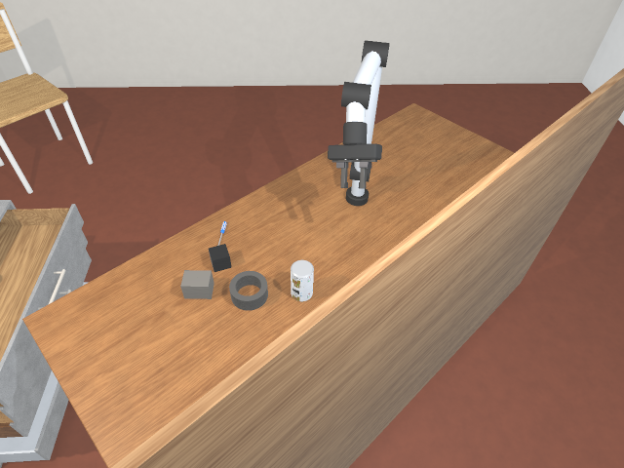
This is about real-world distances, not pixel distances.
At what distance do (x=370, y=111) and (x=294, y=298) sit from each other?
1.993 ft

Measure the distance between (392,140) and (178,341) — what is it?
47.92 inches

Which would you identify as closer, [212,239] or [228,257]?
[228,257]

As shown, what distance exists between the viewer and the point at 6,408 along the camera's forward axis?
1284 mm

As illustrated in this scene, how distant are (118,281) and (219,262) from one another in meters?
0.32

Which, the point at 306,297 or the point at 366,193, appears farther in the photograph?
the point at 366,193

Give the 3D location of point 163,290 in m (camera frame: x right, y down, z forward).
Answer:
(-0.451, 0.170, 1.345)

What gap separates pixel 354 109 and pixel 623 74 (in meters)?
0.76

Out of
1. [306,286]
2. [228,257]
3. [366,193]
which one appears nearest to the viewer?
[306,286]

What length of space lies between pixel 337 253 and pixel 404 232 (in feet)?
0.84

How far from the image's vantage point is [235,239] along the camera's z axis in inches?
58.89

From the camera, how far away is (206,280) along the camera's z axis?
129.4 cm

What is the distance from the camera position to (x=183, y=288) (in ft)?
4.21

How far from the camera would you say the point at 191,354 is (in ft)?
3.94

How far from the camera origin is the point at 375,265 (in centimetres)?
72.3

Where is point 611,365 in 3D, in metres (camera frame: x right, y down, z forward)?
(1.296, 0.567, 1.916)

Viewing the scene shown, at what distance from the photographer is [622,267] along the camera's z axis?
2301mm

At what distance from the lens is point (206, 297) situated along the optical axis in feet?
4.33

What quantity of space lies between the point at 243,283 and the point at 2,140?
183.4 cm

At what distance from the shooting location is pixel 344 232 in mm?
1530

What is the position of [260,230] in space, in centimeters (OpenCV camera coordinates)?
(-17.6, -1.2, 152.7)

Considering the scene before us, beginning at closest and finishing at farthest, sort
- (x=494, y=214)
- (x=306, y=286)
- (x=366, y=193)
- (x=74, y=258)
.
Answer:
1. (x=494, y=214)
2. (x=306, y=286)
3. (x=366, y=193)
4. (x=74, y=258)

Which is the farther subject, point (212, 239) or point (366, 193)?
point (366, 193)
